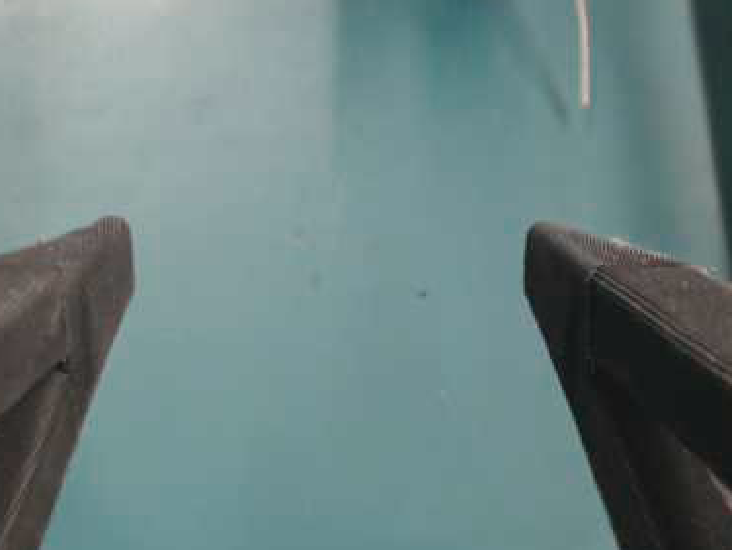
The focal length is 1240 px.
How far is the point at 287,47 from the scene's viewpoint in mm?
340

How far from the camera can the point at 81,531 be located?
26.6 centimetres

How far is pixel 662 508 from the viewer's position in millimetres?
134

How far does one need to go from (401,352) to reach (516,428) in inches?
1.24

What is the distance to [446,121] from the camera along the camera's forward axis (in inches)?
12.93

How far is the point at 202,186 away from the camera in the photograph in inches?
12.37

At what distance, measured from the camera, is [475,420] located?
0.28 m

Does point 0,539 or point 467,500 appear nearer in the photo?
point 0,539

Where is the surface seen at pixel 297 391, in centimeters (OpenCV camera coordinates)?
(-1.6, 2.6, 28.6)

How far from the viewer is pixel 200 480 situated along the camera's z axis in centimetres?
27.3

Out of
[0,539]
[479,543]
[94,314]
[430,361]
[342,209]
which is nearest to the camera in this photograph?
[0,539]

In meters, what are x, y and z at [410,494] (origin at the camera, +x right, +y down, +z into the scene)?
(0.010, 0.047, 0.274)

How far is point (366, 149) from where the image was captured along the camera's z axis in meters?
0.32

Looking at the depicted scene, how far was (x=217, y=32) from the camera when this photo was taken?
0.34m

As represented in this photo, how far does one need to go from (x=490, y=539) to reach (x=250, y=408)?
0.197 feet

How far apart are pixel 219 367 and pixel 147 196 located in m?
0.05

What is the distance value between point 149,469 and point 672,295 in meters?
0.17

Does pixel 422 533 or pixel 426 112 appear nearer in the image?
pixel 422 533

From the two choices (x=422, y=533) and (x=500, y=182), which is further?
(x=500, y=182)

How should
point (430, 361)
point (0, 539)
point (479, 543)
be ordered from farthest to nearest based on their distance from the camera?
point (430, 361) > point (479, 543) > point (0, 539)

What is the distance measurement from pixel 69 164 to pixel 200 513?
0.10 meters

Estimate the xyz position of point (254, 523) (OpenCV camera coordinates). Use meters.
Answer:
(-0.024, 0.053, 0.269)

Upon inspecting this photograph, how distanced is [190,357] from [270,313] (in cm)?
2.2
